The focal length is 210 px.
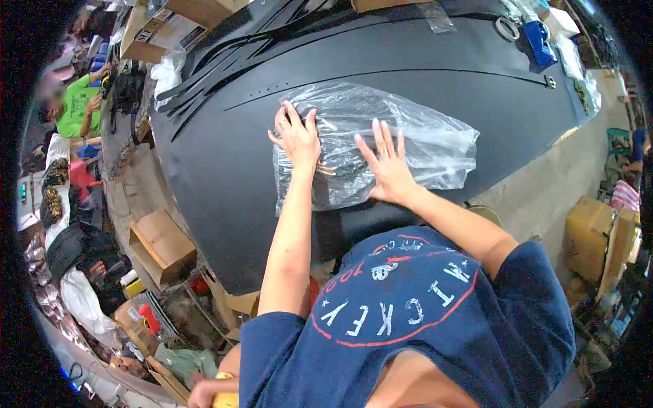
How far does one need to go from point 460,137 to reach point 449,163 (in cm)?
6.7

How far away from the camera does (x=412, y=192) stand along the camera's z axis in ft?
1.251

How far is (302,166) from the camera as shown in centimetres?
39.1

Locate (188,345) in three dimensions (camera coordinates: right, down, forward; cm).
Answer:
(-94.9, 91.3, 81.9)

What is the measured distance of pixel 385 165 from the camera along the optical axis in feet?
1.312

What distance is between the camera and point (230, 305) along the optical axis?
123.5 cm

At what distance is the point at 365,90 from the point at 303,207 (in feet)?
0.906

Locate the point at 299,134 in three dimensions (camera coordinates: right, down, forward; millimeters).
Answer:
(-77, -133, 394)

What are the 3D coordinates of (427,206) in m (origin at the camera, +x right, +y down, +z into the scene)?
(0.165, 0.009, 0.364)

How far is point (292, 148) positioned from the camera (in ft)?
1.319

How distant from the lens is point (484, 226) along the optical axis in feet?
1.031

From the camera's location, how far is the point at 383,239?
1.252 feet

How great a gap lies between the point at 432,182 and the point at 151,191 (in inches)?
72.15

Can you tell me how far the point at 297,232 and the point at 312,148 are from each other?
0.163 m

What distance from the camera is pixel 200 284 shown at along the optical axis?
1.210m

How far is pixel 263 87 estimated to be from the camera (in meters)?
0.442

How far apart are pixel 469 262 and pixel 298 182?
1.031 ft
